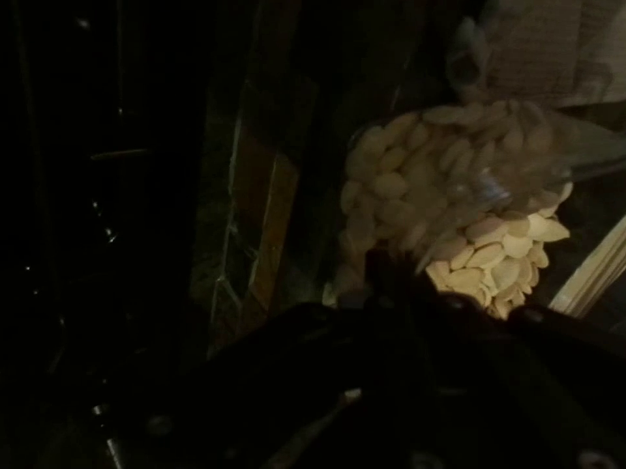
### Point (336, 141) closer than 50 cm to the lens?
Yes.

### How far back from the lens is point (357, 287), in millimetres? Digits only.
166

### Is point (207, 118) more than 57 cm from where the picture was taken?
No.

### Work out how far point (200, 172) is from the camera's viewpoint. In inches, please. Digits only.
14.6

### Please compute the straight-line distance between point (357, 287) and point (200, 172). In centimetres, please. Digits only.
24.0

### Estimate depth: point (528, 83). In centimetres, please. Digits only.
21.4

